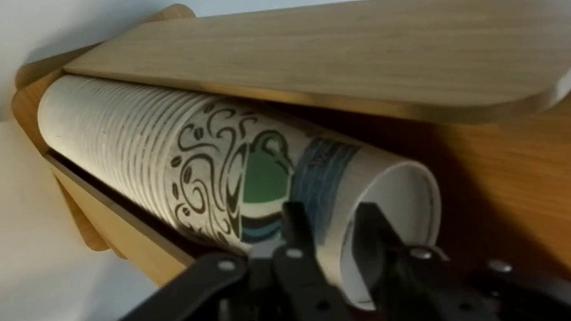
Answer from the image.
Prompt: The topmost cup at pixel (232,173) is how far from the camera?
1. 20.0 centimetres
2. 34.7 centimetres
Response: 1

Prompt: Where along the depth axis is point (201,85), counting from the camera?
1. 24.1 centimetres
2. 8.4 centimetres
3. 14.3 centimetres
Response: 1

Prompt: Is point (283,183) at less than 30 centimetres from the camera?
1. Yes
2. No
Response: 1

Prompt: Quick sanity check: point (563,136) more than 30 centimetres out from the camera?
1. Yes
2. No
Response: 2

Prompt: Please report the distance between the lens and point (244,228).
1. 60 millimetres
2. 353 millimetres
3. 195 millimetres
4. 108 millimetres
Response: 3

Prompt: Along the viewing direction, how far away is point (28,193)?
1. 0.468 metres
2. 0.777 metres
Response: 1

